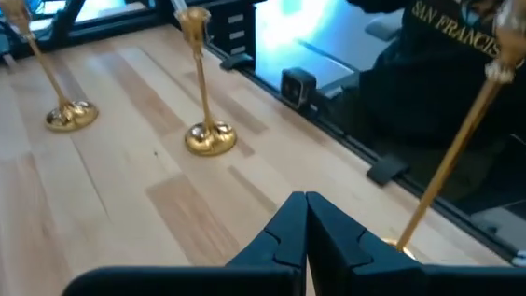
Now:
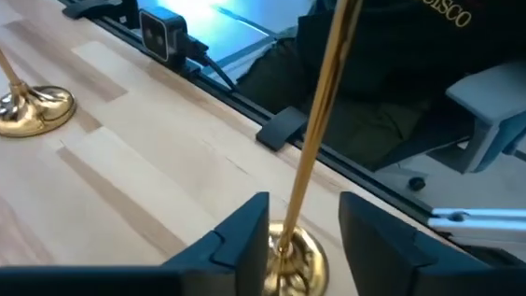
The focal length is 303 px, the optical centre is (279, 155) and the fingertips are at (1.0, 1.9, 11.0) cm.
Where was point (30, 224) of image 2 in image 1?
[219, 216]
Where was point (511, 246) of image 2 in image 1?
out of view
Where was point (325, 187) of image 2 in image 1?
[427, 222]
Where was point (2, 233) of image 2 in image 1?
[203, 220]
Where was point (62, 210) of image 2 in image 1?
[237, 210]
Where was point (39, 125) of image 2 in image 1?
[217, 148]
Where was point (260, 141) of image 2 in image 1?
[369, 176]
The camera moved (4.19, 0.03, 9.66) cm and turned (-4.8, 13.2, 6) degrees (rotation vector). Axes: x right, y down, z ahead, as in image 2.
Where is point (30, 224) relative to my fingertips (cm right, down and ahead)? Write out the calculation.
Same point in image 1: (219, 216)
Lens distortion: small
Without the rotation = (219, 216) rotated by (4.8, -13.2, -6) degrees = (149, 203)
Disparity in x = 149 - 30 = 119 px
Pixels from centre = 149 - 279 = -130 px
Depth = (focal length * move right - pixels from centre * move ahead) / disparity = (303 * 4.19 - (-130) * 9.66) / 119 = (1269.57 - (-1255.8)) / 119 = 2525.37 / 119 = 21.2 cm
Right of the camera: about -17.6 cm
Down from the camera: about 4.9 cm
Offset = (right, down, depth) - fingertips = (-17.6, 4.9, 21.2) - (1.0, 1.9, 11.0) = (-18.6, 3.0, 10.2) cm
Between the fingers? no
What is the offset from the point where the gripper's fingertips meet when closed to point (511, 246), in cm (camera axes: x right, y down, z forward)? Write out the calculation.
Same point in image 1: out of view, so can't triangulate
Depth: about 20.8 cm
Right of the camera: about 16.2 cm
Down from the camera: about 6.3 cm
Offset = (right, down, depth) - fingertips = (16.2, 6.3, 20.8) - (1.0, 1.9, 11.0) = (15.2, 4.4, 9.8) cm
Between the fingers? no
